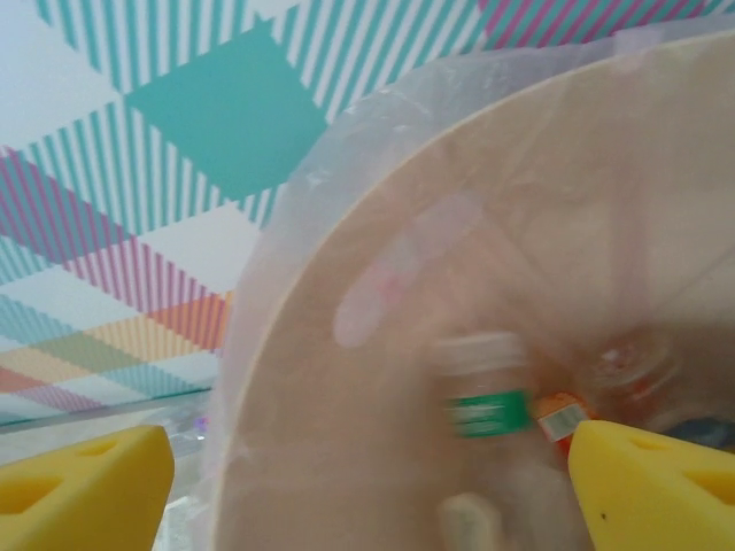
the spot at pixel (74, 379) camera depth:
0.563 meters
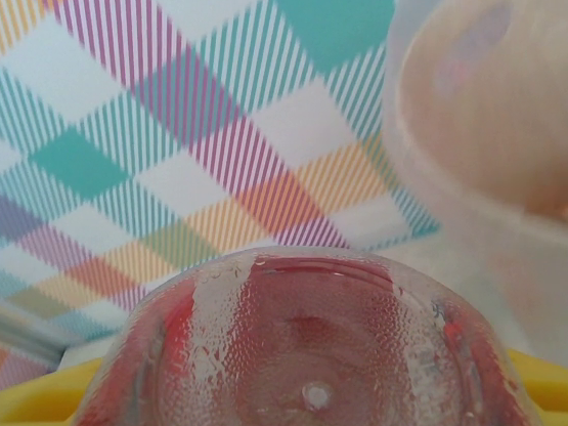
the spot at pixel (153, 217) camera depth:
0.549 meters
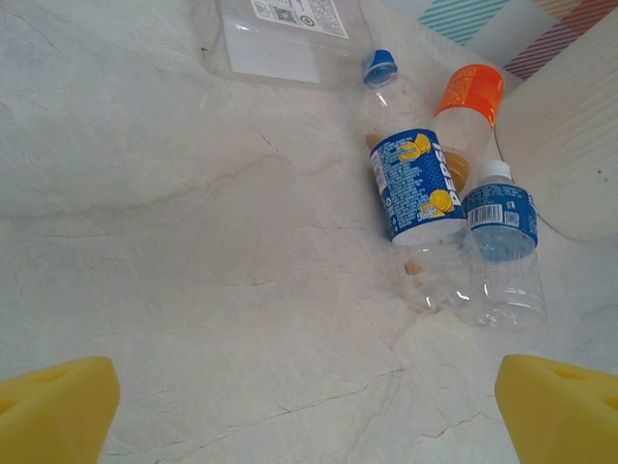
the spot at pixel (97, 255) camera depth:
0.209 meters
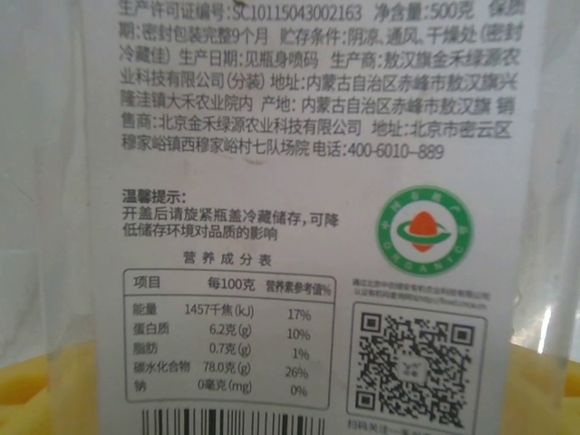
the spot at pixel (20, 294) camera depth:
0.113 meters
